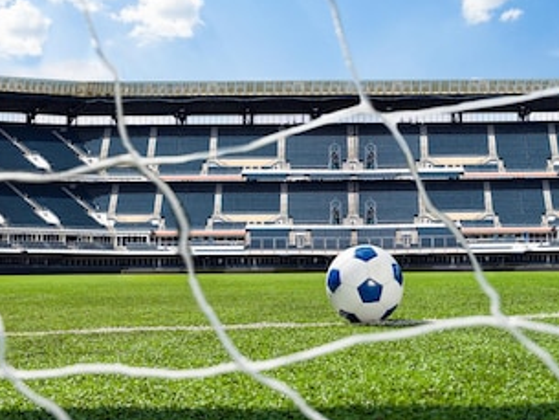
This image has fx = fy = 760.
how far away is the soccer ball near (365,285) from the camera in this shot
207.7 centimeters or so.
